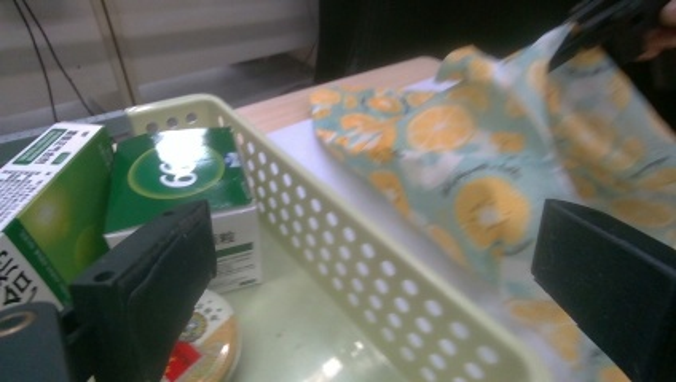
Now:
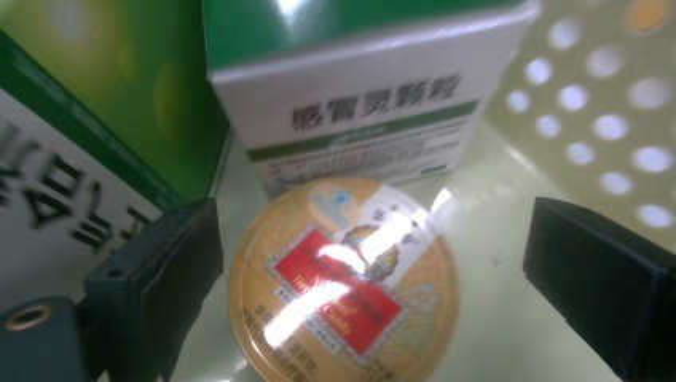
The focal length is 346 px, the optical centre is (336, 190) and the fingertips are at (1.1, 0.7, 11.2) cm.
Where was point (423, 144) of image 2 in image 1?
[230, 266]
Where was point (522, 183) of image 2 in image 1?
[304, 287]
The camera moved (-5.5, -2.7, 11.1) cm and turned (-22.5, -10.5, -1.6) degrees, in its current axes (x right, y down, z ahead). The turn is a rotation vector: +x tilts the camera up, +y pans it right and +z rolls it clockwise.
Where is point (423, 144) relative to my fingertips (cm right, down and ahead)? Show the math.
Same point in image 1: (230, 266)
Lens distortion: small
With the camera's turn undone = (230, 266) rotated by (22.5, 10.5, 1.6) degrees = (297, 126)
Parallax in x = 297 - 423 = -126 px
Pixels from centre = 297 - 336 = -39 px
Depth = (focal length * move right - pixels from centre * move ahead) / parallax = (346 * (-5.5) - (-39) * 11.1) / (-126) = (-1903 - (-432.9)) / (-126) = -1470.1 / (-126) = 11.7 cm
Right of the camera = (x - centre x) * depth / focal length = (423 - 336) * 11.7 / 346 = 2.9 cm
Down from the camera = (y - centre y) * depth / focal length = (144 - 190) * 11.7 / 346 = -1.6 cm
Offset = (right, down, depth) - fingertips = (2.9, -1.6, 11.7) - (1.1, 0.7, 11.2) = (1.8, -2.3, 0.5) cm
If I closed now, would that point be between the fingertips? no
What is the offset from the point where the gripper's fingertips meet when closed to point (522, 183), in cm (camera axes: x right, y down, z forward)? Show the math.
Same point in image 1: (304, 287)
Lens distortion: small
With the camera's turn undone = (304, 287) rotated by (22.5, 10.5, 1.6) degrees = (368, 148)
Parallax in x = 368 - 522 = -154 px
Pixels from centre = 368 - 336 = 32 px
Depth = (focal length * move right - pixels from centre * move ahead) / parallax = (346 * (-5.5) - 32 * 11.1) / (-154) = (-1903 - 355.2) / (-154) = -2258.2 / (-154) = 14.7 cm
Right of the camera = (x - centre x) * depth / focal length = (522 - 336) * 14.7 / 346 = 7.9 cm
Down from the camera = (y - centre y) * depth / focal length = (183 - 190) * 14.7 / 346 = -0.3 cm
Offset = (right, down, depth) - fingertips = (7.9, -0.3, 14.7) - (1.1, 0.7, 11.2) = (6.8, -1.0, 3.5) cm
If I closed now, would that point be between the fingertips? no
